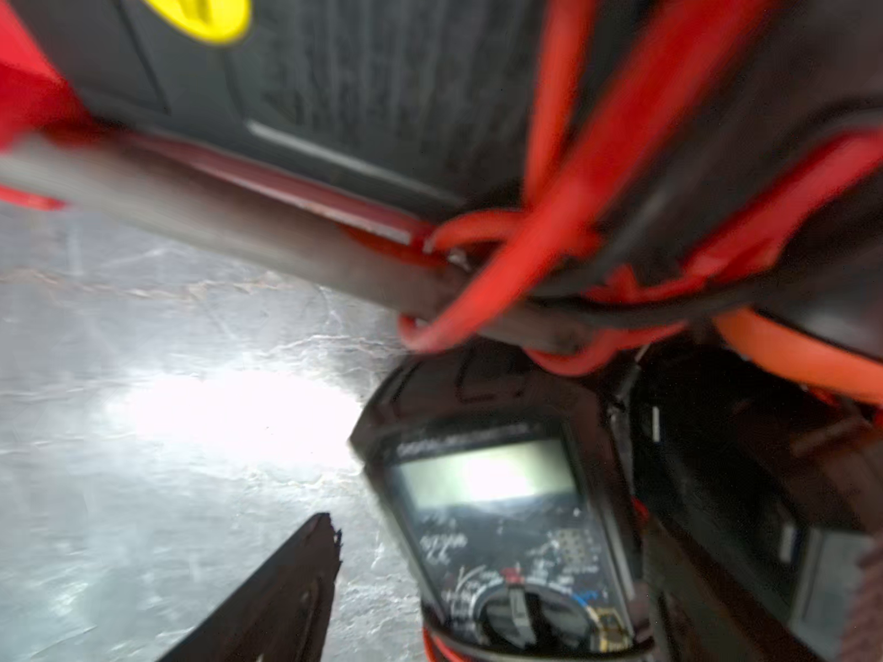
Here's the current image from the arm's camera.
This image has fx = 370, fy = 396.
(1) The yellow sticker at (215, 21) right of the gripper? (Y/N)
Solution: N.
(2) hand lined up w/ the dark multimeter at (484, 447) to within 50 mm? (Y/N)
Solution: Y.
